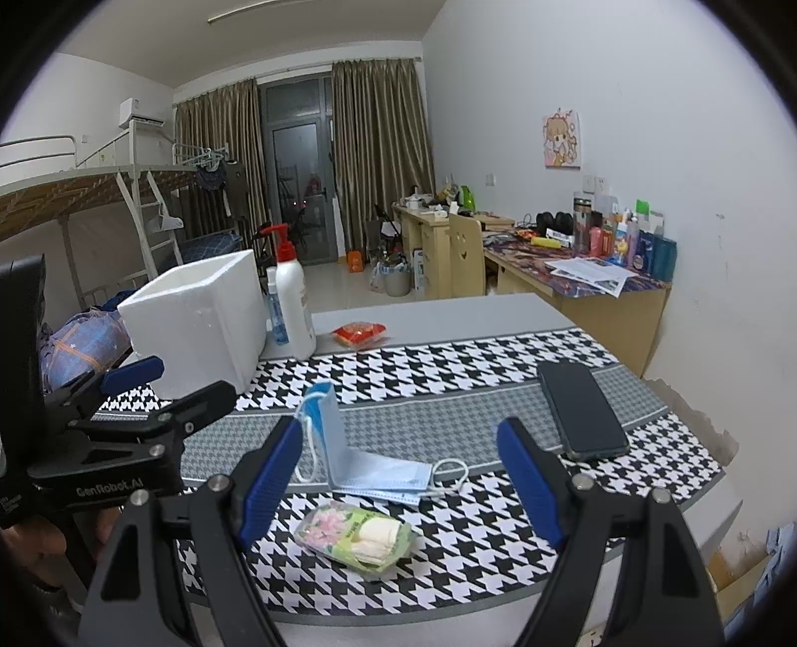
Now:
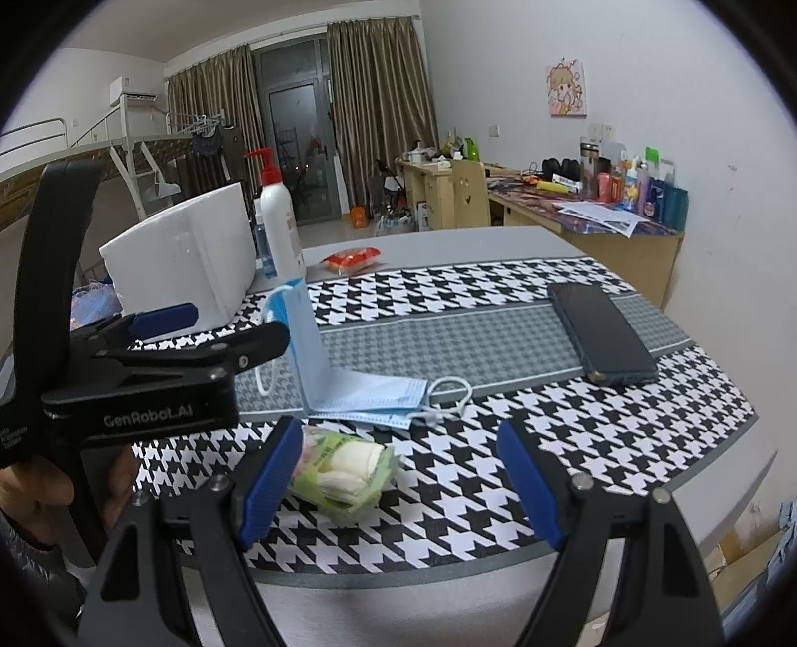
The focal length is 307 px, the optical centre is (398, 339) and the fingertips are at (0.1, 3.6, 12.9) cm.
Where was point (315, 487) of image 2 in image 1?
[350, 553]
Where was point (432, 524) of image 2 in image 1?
[437, 577]
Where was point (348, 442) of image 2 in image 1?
[372, 518]
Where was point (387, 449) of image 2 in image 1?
[405, 525]
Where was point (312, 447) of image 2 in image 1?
[342, 520]
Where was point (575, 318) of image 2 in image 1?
[558, 399]
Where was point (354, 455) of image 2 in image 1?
[378, 529]
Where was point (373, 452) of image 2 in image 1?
[393, 526]
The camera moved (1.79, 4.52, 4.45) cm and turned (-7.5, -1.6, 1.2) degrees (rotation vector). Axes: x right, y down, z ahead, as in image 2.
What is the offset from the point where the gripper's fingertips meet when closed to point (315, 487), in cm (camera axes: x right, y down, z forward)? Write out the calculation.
Match in image 1: (350, 553)
Lens distortion: large, but it mostly cancels out here
Without the rotation = (350, 553) rotated by (7.5, 1.6, -1.2) degrees = (366, 498)
Parallax in x = 366 - 315 = 51 px
Pixels from centre = 366 - 398 = -32 px
Depth = (focal length × move right - pixels from centre × move ahead) / parallax = (307 × 1.79 - (-32) × 4.45) / 51 = (549.53 - (-142.4)) / 51 = 691.93 / 51 = 13.6 cm
Right of the camera ≈ -4.1 cm
Down from the camera ≈ 7.4 cm
From the fingertips = (right, down, depth) - fingertips = (-4.1, 7.4, 13.6) - (0.1, 3.6, 12.9) = (-4.2, 3.8, 0.7) cm
Between the fingers? no
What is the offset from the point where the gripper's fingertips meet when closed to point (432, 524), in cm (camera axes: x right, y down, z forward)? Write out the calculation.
Match in image 1: (437, 577)
Lens distortion: too large to triangulate
Depth by eye ≈ 14.6 cm
Right of the camera ≈ 1.8 cm
Down from the camera ≈ 10.2 cm
From the fingertips = (right, down, depth) - fingertips = (1.8, 10.2, 14.6) - (0.1, 3.6, 12.9) = (1.7, 6.6, 1.7) cm
Between the fingers? no
